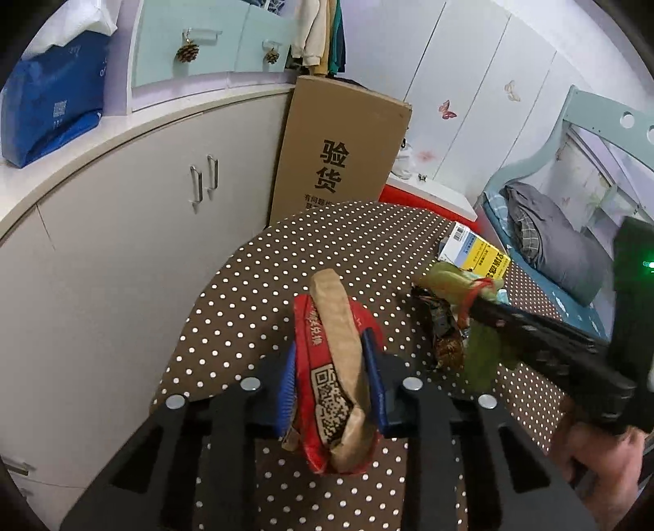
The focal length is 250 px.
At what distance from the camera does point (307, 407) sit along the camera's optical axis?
0.278 feet

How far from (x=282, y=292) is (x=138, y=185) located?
341mm

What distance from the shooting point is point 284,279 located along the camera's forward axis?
21.3 centimetres

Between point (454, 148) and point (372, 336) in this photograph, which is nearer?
point (372, 336)

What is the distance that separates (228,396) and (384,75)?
162.9 centimetres

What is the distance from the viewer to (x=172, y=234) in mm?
467

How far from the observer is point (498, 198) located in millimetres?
1349

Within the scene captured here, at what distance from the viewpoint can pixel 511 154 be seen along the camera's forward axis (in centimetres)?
121.7

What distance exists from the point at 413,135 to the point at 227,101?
126.7 centimetres

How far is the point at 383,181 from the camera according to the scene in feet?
3.102

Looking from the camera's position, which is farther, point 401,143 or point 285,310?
point 401,143

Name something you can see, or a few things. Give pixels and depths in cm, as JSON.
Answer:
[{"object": "red-and-tan paper bag", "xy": [335, 367], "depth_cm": 9.5}]

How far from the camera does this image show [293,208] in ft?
3.563

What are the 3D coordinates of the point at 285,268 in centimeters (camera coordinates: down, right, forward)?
(-0.4, -3.9, 22.3)

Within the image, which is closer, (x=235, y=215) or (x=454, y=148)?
(x=235, y=215)

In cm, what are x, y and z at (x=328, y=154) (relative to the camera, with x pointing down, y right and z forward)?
(-45.3, -0.1, 88.6)

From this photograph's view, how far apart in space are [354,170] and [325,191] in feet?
0.507

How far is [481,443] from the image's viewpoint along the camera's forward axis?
0.155 feet
